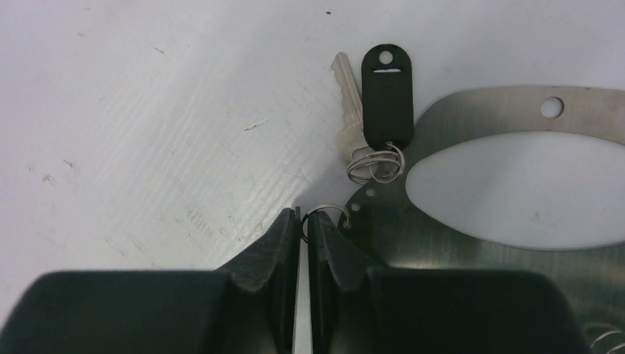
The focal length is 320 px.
Measured end to end, the black oblong tag is approximately 4 centimeters.
The true width of the black oblong tag is 2 centimeters.
